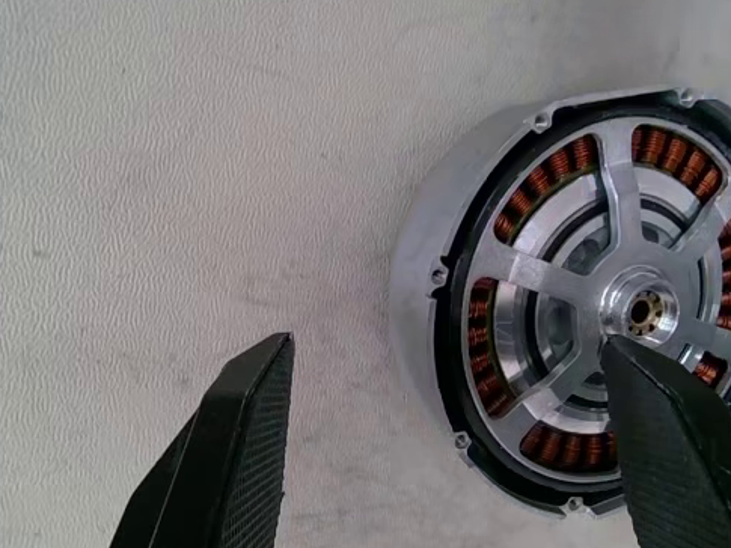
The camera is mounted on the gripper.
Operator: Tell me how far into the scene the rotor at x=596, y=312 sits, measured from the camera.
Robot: 12.6cm
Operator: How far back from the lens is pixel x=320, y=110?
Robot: 13.0cm
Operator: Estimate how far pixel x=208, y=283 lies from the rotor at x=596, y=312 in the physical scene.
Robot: 8.4cm
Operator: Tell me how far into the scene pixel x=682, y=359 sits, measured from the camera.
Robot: 13.6cm
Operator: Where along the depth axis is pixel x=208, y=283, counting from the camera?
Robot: 13.0cm
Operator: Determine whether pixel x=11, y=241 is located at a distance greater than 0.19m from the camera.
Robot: no
